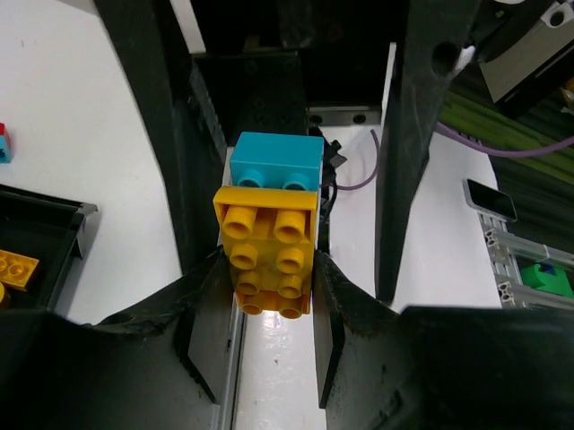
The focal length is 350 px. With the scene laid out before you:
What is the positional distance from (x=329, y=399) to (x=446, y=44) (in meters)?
0.10

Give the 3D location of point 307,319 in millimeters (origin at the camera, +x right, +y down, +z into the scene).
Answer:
(29, 145, 504)

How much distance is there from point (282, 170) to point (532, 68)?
3644 mm

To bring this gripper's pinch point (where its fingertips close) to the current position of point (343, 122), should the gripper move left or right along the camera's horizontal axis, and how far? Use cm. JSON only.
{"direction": "right", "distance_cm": 3.2}

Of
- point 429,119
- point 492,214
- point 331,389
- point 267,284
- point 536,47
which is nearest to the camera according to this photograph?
point 331,389

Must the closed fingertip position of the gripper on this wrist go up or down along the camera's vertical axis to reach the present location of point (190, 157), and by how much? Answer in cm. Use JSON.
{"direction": "up", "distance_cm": 3.8}

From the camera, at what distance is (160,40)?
10.8cm

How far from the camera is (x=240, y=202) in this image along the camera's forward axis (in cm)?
10.8

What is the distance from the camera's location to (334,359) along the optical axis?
79 mm

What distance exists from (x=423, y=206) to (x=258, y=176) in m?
0.67

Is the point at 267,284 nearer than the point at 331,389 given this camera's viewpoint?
No

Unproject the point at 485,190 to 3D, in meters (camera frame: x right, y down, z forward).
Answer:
(0.469, -0.066, 0.825)

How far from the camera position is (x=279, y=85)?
0.464 ft

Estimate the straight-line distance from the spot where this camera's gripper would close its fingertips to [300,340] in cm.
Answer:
37.0

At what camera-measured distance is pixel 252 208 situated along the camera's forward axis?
11.2 centimetres

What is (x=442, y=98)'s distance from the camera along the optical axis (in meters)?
0.10

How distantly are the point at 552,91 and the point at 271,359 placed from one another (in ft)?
11.65

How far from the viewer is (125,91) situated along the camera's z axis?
0.56 metres

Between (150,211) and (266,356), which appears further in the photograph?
(150,211)

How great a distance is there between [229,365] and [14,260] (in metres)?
0.27

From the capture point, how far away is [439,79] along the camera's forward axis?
10.2cm

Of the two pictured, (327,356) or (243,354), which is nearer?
(327,356)

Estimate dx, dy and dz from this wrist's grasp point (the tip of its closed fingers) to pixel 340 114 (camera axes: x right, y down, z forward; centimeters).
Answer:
(3.0, -6.4, 1.1)

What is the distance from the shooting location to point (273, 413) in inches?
16.78

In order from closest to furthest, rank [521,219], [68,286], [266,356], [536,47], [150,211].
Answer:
[68,286] → [266,356] → [150,211] → [521,219] → [536,47]

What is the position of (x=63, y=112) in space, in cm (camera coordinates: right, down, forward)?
(-32.2, -15.3, 50.2)

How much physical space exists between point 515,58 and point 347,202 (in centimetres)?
336.6
